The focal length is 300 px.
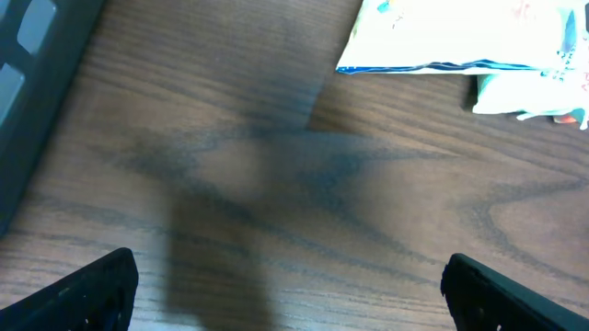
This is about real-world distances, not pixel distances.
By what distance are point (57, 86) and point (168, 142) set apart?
0.062m

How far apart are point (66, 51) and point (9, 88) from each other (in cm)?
4.0

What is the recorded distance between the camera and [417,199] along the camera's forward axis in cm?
19.2

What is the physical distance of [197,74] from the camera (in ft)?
0.593

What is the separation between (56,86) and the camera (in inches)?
6.11

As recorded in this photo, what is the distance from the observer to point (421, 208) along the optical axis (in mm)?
191

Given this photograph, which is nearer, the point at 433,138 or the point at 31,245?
the point at 31,245

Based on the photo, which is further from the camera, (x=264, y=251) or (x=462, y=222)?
(x=462, y=222)

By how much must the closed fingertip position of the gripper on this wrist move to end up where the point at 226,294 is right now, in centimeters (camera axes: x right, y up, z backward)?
(-3.6, -3.5, -6.4)

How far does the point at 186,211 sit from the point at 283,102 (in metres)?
0.087

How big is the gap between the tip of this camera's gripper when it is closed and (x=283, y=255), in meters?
0.076

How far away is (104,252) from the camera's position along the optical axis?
151 millimetres

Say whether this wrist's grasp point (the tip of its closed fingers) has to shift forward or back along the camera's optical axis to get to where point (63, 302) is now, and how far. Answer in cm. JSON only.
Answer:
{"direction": "back", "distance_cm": 3.5}

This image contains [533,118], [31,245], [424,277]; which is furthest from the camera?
[533,118]

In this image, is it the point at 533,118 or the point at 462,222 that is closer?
the point at 462,222

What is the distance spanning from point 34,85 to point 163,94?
5.7 centimetres

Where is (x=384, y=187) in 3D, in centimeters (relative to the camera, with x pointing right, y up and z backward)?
(5.6, -1.3, -18.9)

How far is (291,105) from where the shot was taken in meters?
0.189

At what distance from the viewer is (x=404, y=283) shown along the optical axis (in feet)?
0.588

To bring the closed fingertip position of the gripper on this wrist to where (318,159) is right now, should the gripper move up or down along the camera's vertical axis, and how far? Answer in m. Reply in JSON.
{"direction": "up", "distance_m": 0.038}

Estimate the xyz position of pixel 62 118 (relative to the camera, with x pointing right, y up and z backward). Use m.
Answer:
(-0.127, 0.026, -0.160)

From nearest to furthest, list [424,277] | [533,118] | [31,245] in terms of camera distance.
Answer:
1. [31,245]
2. [424,277]
3. [533,118]

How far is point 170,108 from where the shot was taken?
17.3 centimetres

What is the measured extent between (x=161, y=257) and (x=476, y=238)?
19.3 centimetres

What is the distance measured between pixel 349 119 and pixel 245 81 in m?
0.070

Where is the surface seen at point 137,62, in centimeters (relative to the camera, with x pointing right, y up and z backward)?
(-9.4, 6.1, -17.5)

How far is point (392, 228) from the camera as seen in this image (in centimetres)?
18.5
